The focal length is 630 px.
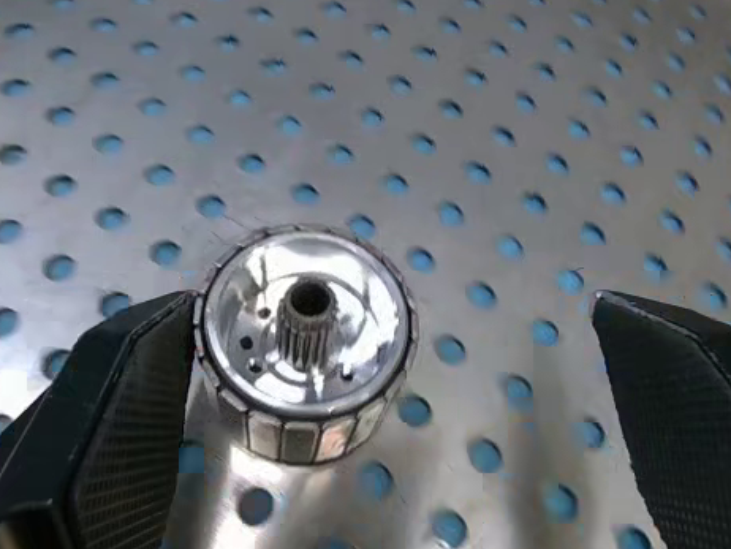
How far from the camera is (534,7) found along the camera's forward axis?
0.598 feet

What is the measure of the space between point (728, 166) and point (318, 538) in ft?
0.442

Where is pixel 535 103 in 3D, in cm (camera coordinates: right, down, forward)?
(4.4, -4.4, 16.2)

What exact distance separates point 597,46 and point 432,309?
10.2cm

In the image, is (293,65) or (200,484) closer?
(200,484)

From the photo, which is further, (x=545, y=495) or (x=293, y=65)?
(x=293, y=65)

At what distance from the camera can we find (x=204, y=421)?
0.358 feet

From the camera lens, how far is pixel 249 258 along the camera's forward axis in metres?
0.107

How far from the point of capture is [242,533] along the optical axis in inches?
4.02

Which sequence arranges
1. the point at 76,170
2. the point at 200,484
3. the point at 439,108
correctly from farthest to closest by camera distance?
the point at 439,108 > the point at 76,170 > the point at 200,484

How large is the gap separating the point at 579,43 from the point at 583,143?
3.9 centimetres

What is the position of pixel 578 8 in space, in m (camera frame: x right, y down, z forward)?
(0.063, -0.079, 0.185)

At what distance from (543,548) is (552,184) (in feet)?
0.262

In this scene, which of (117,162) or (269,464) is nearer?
(269,464)

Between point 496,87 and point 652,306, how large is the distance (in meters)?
0.086

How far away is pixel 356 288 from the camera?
0.352 feet

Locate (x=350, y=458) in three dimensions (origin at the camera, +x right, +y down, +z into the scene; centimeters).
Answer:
(-0.3, 3.2, 11.1)

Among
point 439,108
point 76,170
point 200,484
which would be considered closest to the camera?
point 200,484

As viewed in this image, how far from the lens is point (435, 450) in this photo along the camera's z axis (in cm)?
11.4

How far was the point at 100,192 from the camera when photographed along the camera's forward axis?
0.422 feet

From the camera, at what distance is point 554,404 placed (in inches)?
4.78

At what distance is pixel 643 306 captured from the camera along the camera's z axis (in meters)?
0.096
